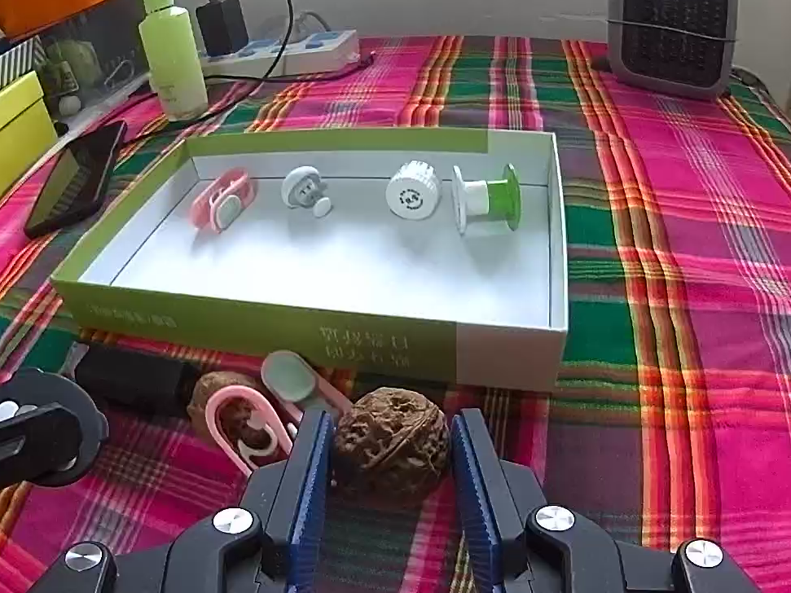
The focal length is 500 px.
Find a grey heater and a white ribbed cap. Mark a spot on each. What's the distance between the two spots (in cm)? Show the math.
Grey heater: at (671, 22), depth ~ 32.8 cm
White ribbed cap: at (414, 190), depth ~ 25.6 cm
Gap across the image ~ 29.0 cm
Depth gap = 32.8 - 25.6 = 7.2 cm
Distance = sqrt(gap across the image**2 + depth gap**2) = sqrt(29.0**2 + 7.2**2) = 29.9 cm
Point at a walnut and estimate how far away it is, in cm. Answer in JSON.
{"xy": [390, 444], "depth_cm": 10.9}
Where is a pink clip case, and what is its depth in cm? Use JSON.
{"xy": [225, 198], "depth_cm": 28.3}
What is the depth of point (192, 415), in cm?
17.1
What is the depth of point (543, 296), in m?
0.218
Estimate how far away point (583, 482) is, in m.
0.156
